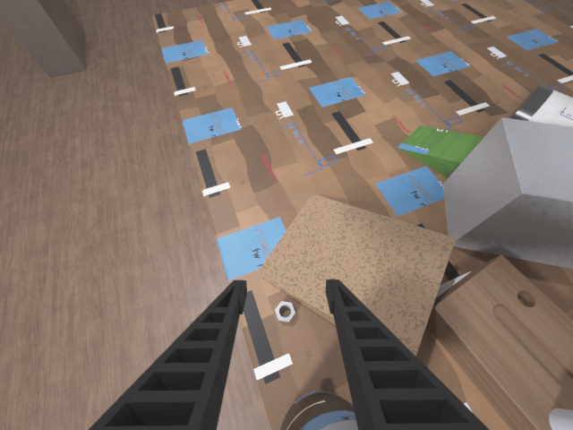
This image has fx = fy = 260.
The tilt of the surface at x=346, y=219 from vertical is 74 deg.
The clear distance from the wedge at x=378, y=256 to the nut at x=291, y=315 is 6 millimeters.
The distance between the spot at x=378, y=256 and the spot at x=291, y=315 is 94 millimeters.
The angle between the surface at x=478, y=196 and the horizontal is 90 deg.
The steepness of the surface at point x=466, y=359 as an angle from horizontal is 90 deg.
